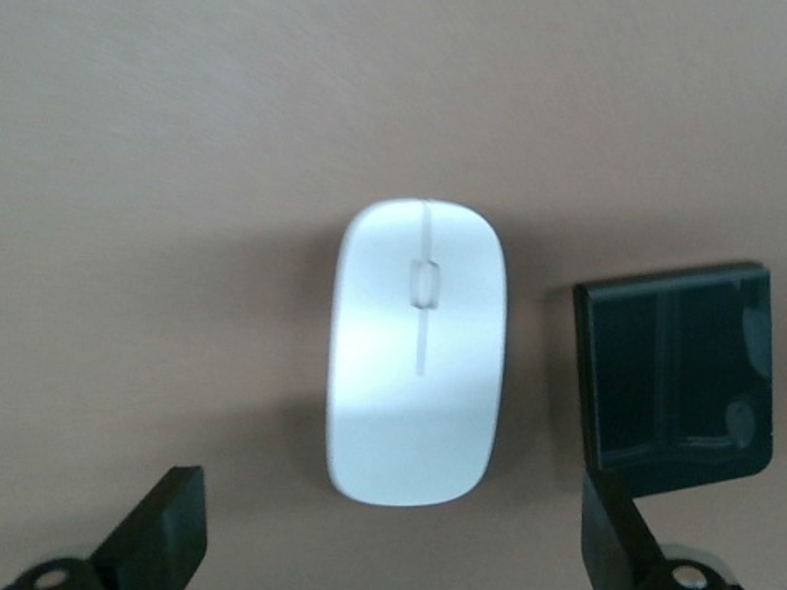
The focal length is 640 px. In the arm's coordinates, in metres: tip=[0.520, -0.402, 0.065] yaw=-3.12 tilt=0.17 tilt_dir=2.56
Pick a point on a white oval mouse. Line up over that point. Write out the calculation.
White oval mouse: at (417, 354)
Going straight down, the gripper lands at: (382, 394)
Offset right in the picture ≈ 0.012 m
Offset up in the picture ≈ 0.014 m
Picture right, in the arm's axes = (cos(yaw), sin(yaw)) = (cos(-3.12), sin(-3.12)) = (-1.000, -0.022)
Picture up, in the arm's axes = (-sin(yaw), cos(yaw)) = (0.022, -1.000)
Move = offset right × picture right + offset up × picture up = 0.012 × (-1.000, -0.022) + 0.014 × (0.022, -1.000) = (-0.012, -0.014) m
Goal = tip + move = (0.520, -0.402) + (-0.012, -0.014) = (0.508, -0.416) m
Distance to move = √((-0.012)² + (-0.014)²) = 0.018 m
Lined up to begin with (within 0.02 m)? 0.018 < 0.02, so yes
